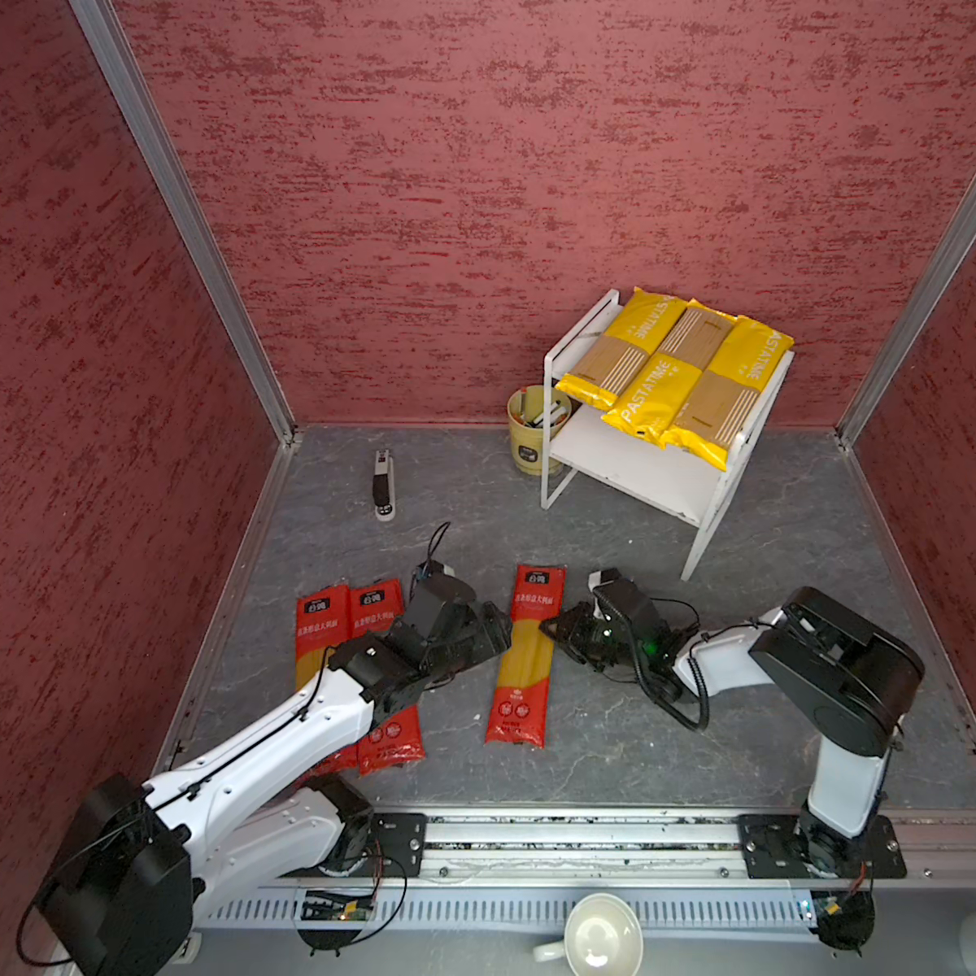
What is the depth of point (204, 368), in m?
0.975
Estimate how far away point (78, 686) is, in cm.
71.4
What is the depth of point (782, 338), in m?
0.868
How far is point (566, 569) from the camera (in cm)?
99.2
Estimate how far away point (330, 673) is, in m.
0.563
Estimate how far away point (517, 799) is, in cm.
79.5
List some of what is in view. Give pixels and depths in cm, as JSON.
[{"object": "white cup", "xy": [603, 929], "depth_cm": 69.7}, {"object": "black white stapler", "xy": [384, 465], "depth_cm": 111.3}, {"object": "aluminium mounting rail", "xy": [512, 845], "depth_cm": 76.7}]
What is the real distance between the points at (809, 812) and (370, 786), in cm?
55.4
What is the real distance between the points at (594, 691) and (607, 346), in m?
0.514
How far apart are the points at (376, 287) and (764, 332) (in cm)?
63.8
